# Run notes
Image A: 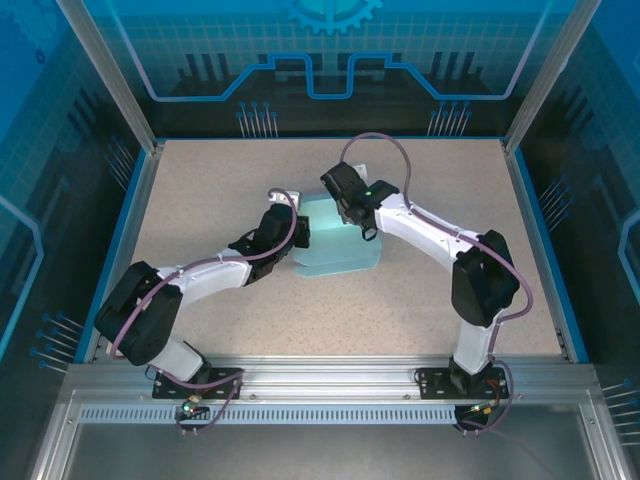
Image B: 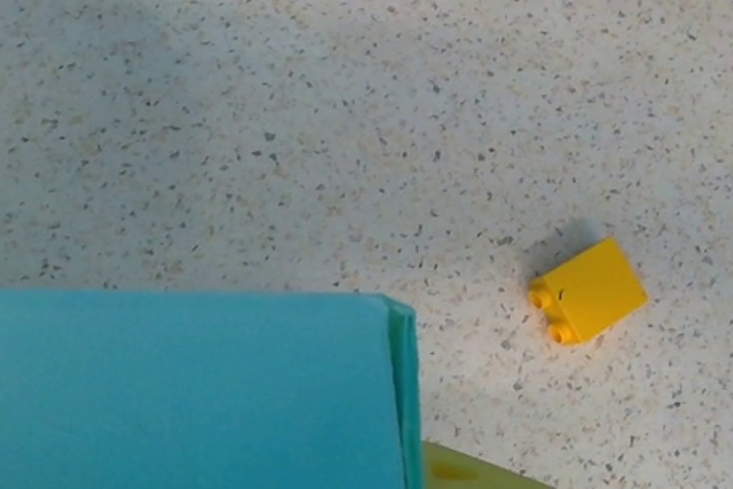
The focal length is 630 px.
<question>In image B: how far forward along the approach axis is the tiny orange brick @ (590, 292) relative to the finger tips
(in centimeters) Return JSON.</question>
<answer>{"value_cm": 15.3}</answer>
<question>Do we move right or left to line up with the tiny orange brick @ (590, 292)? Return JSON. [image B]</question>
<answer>{"value": "right"}</answer>
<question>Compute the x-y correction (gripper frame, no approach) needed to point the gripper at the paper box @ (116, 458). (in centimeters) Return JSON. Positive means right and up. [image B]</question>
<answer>{"right_cm": -2.3, "up_cm": 3.2}</answer>
